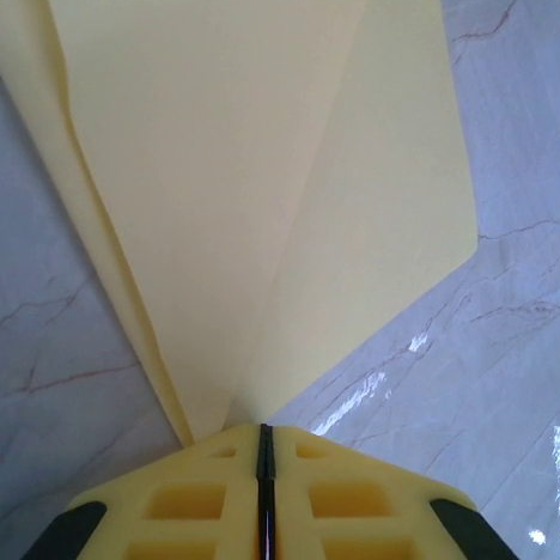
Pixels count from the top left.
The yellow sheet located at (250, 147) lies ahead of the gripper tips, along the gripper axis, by 1.6 cm.
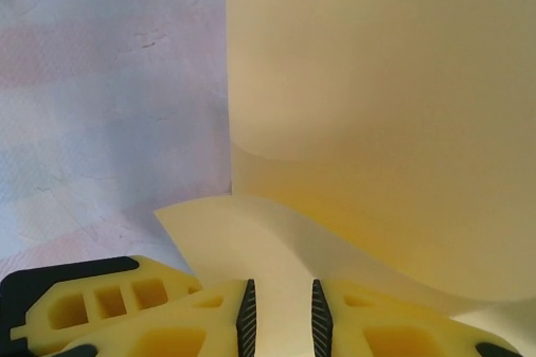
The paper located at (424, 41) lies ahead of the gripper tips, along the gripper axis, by 1.7 cm.
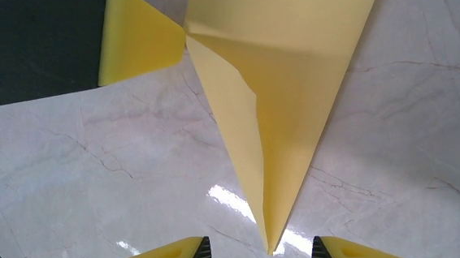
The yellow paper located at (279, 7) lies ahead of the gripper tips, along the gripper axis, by 9.9 cm.
